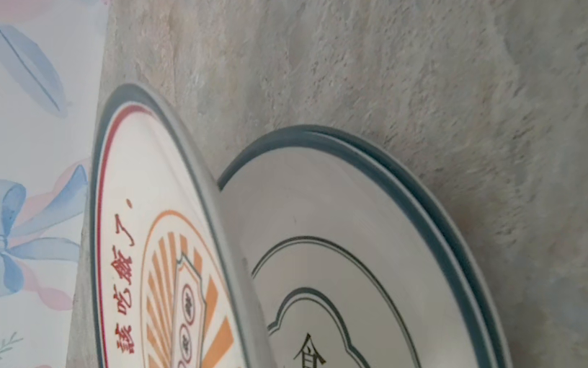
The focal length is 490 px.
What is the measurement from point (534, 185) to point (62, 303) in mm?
565

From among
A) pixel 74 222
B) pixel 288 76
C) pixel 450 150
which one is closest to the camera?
pixel 450 150

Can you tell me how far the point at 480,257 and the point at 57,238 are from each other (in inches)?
19.14

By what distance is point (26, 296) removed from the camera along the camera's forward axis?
534mm

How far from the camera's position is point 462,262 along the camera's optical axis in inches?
5.16

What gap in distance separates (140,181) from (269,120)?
0.086 m

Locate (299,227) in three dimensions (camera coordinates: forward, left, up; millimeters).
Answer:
(188, -2, -17)

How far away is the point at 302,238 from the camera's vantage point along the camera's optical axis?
18.7 centimetres

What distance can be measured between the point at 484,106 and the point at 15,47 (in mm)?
393

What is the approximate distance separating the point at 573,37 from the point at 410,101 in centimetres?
5.1

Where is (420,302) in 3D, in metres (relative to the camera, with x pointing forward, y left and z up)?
(0.142, -0.038, -0.034)

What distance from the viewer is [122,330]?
19.5 cm

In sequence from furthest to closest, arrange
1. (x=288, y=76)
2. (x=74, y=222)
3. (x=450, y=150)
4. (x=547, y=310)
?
(x=74, y=222), (x=288, y=76), (x=450, y=150), (x=547, y=310)

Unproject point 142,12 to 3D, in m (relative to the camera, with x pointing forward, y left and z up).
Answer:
(0.341, 0.100, 0.102)

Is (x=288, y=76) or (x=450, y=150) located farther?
(x=288, y=76)

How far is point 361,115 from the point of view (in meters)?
0.186

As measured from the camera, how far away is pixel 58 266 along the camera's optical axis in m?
0.536

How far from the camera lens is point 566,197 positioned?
127 millimetres

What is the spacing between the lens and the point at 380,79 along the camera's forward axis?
0.178m

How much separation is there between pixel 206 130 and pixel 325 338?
0.462 ft

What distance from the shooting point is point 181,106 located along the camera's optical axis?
11.83 inches

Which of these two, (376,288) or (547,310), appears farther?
(376,288)
